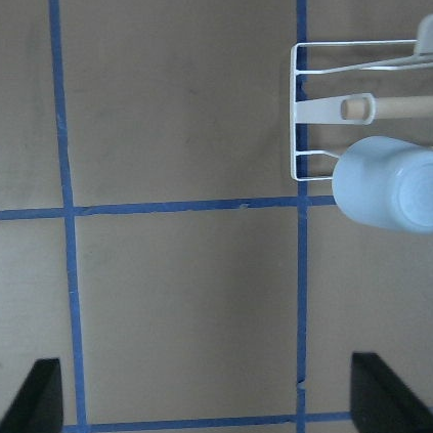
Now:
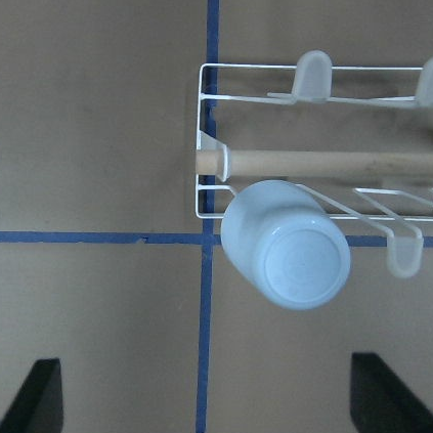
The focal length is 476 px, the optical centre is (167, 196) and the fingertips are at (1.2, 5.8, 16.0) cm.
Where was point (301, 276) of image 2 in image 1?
[428, 204]
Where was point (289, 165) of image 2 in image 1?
[424, 106]
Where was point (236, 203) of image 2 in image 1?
[349, 155]
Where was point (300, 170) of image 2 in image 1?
[432, 111]
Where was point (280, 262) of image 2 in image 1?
[411, 192]
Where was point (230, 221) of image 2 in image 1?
[345, 171]
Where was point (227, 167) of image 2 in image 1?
[374, 111]
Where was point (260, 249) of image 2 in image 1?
[393, 183]
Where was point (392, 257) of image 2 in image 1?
out of view
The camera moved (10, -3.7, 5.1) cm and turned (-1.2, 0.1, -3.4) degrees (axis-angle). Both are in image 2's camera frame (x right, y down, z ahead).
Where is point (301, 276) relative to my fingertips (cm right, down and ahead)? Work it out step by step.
In image 1: (428, 204)
Lens distortion: small
Without the rotation = (428, 204) rotated by (1.2, -0.1, 3.4) degrees = (426, 209)
Disparity in x = 426 - 301 = 125 px
Pixels from centre = 426 - 167 = 259 px
Depth = (focal length * move right - pixels from centre * move ahead) / disparity = (476 * 10 - 259 * 5.1) / 125 = (4760 - 1320.9) / 125 = 3439.1 / 125 = 27.5 cm
Right of the camera = (x - centre x) * depth / focal length = (301 - 167) * 27.5 / 476 = 7.7 cm
Down from the camera = (y - centre y) * depth / focal length = (276 - 196) * 27.5 / 476 = 4.6 cm
From the fingertips = (right, down, depth) - fingertips = (7.7, 4.6, 27.5) - (1.2, 5.8, 16.0) = (6.5, -1.2, 11.5) cm
Between the fingers? no
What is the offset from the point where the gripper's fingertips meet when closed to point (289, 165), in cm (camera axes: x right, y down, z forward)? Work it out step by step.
In image 1: (424, 106)
Lens distortion: small
Without the rotation = (424, 106) rotated by (1.2, -0.1, 3.4) degrees = (429, 111)
Disparity in x = 429 - 289 = 140 px
Pixels from centre = 429 - 167 = 262 px
Depth = (focal length * move right - pixels from centre * move ahead) / disparity = (476 * 10 - 262 * 5.1) / 140 = (4760 - 1336.2) / 140 = 3423.8 / 140 = 24.5 cm
Right of the camera = (x - centre x) * depth / focal length = (289 - 167) * 24.5 / 476 = 6.3 cm
Down from the camera = (y - centre y) * depth / focal length = (165 - 196) * 24.5 / 476 = -1.6 cm
From the fingertips = (right, down, depth) - fingertips = (6.3, -1.6, 24.5) - (1.2, 5.8, 16.0) = (5.1, -7.4, 8.5) cm
Between the fingers? no
